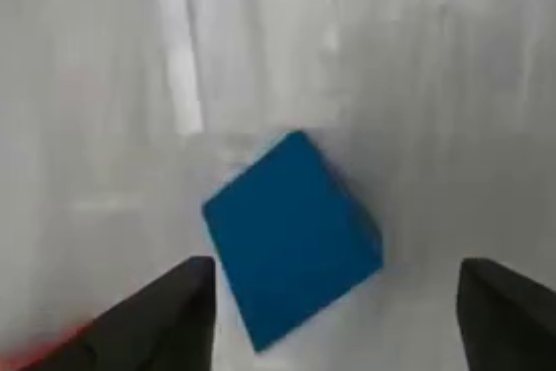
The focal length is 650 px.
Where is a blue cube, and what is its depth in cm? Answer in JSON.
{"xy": [291, 230], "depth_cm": 13.8}
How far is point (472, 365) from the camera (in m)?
0.10
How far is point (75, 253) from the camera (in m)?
0.16
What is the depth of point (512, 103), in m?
0.14
